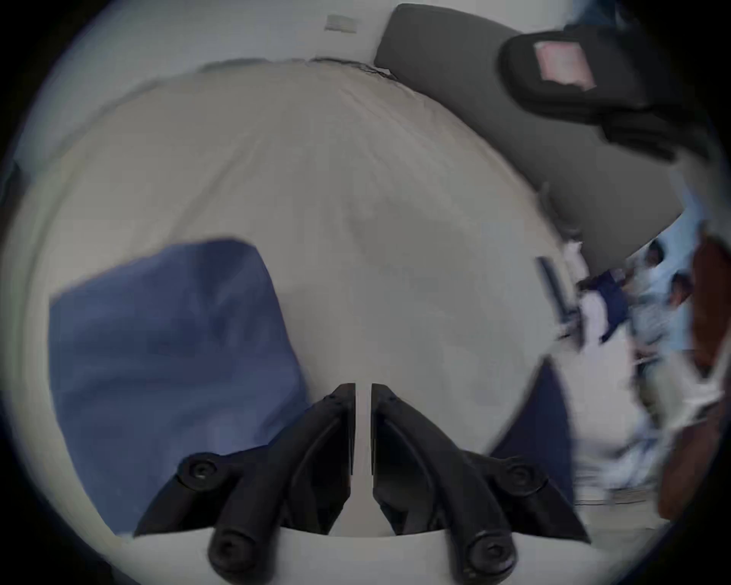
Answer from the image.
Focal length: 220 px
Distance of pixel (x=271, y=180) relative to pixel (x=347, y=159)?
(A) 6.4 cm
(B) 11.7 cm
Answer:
B
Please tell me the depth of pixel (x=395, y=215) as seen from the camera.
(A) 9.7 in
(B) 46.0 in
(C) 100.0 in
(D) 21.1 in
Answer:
A
